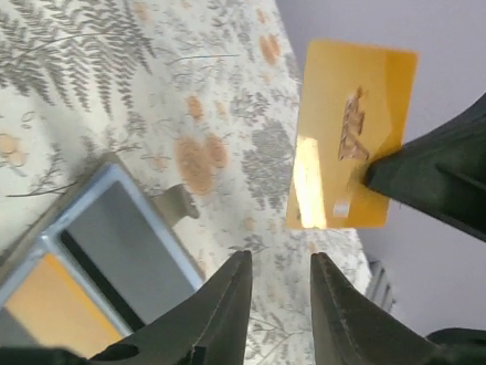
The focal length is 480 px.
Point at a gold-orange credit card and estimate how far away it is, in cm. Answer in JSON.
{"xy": [359, 76], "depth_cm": 20.8}
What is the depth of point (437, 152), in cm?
22.4
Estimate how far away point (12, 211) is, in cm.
20.8
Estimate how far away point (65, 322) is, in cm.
19.8
